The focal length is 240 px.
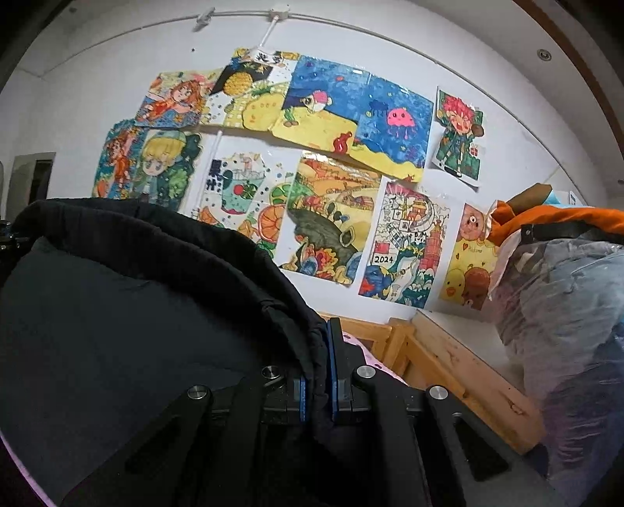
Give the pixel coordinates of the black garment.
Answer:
(128,312)

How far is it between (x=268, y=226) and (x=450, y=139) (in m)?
0.710

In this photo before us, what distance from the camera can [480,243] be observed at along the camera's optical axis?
29.59 inches

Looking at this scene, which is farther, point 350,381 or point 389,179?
point 389,179

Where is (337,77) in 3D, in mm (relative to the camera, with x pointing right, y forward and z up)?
(78, 624, 623)

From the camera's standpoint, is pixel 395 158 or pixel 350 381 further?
pixel 395 158

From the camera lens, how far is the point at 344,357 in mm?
91

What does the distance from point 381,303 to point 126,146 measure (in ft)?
3.523

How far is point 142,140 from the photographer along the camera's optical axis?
0.605 metres

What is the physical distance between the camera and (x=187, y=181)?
649mm

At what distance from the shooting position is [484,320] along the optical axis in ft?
2.609

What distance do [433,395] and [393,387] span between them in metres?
0.015

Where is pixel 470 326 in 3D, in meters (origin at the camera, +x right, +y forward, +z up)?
(0.530, 0.667, -0.212)

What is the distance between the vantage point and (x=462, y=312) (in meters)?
0.785

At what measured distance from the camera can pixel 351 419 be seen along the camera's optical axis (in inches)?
2.59

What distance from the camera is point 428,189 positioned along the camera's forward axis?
0.706m

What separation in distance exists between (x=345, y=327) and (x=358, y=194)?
0.399 metres
